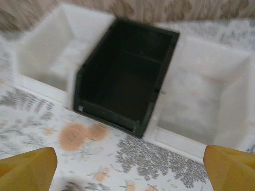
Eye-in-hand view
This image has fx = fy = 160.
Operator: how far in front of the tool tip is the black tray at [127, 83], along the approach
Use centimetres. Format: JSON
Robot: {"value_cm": 21}
